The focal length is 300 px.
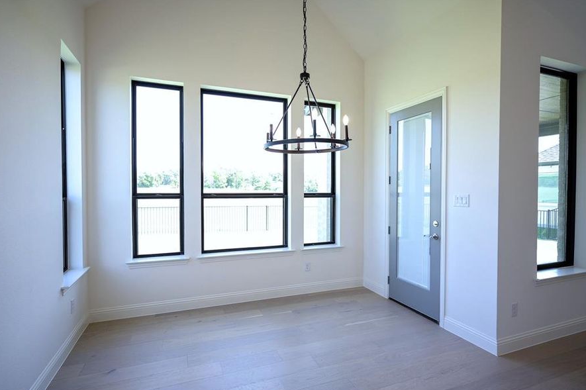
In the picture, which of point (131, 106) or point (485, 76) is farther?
point (131, 106)

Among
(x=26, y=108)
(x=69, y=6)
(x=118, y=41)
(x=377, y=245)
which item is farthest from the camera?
(x=377, y=245)

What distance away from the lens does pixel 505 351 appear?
2.67 m

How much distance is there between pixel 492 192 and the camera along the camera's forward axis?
2.68 m

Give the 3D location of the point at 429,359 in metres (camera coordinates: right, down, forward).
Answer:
(1.17, 1.42, 2.56)

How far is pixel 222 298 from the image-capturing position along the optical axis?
3.73 meters

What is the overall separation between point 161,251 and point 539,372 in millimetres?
3817

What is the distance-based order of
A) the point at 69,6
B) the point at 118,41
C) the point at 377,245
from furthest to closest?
the point at 377,245
the point at 118,41
the point at 69,6

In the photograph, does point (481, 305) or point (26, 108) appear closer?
point (26, 108)

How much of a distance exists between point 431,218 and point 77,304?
3771 mm

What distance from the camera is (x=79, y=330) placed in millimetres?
2912

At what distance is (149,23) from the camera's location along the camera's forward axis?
3.33 metres

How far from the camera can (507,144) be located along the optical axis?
2.66 meters

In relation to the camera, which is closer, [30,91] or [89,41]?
[30,91]

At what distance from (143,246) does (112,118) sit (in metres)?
1.49

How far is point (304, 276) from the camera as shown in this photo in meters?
4.17

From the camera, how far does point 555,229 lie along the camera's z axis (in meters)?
3.22

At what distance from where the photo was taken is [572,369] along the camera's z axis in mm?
2430

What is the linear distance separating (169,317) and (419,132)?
11.8 ft

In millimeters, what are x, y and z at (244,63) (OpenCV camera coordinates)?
(-617, -1655, 3721)

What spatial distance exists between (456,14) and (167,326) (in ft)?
14.5

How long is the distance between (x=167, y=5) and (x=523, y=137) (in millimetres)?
3966

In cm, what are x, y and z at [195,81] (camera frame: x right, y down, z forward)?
(-117, -136, 353)
